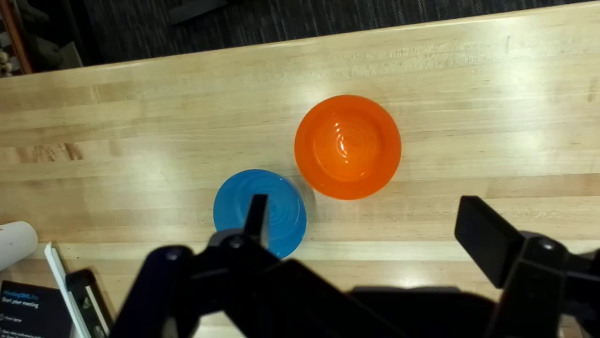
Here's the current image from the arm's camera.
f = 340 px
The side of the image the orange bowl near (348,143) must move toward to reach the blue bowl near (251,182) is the left.
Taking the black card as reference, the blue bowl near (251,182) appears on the right side in the photo.
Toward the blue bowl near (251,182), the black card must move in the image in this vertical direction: up.
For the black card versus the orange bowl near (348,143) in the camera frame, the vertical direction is down.
